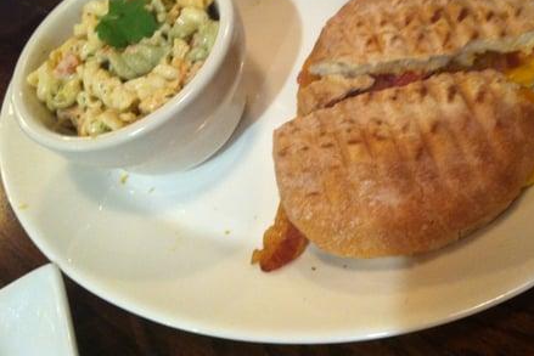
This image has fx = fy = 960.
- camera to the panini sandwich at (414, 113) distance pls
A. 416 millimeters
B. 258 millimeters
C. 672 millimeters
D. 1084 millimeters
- A. 416 millimeters
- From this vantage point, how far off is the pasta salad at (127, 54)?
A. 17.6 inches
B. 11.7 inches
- A. 17.6 inches
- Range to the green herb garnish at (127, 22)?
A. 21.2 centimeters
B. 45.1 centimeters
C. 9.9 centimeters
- B. 45.1 centimeters
